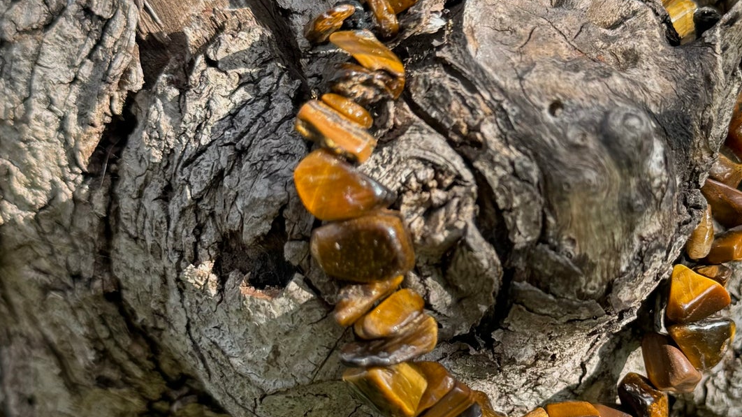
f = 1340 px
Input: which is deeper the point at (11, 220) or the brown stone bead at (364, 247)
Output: the point at (11, 220)
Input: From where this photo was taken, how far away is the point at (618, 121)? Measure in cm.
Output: ~17 cm
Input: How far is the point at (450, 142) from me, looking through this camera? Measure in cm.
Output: ~17 cm
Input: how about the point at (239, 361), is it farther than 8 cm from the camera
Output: yes
